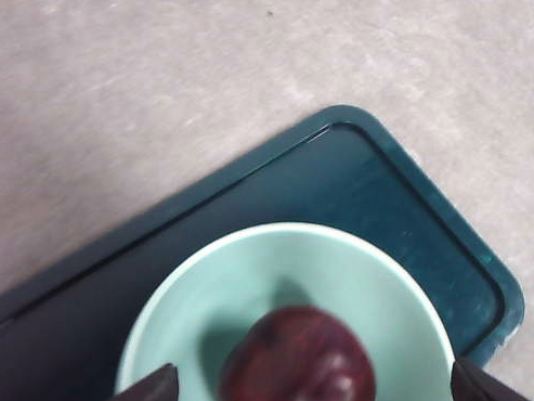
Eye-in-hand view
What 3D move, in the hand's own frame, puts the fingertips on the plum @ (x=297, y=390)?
left by 0.008 m, down by 0.035 m and forward by 0.041 m

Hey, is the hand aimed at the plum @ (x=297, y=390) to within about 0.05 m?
yes

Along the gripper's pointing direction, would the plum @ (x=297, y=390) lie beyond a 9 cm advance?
no

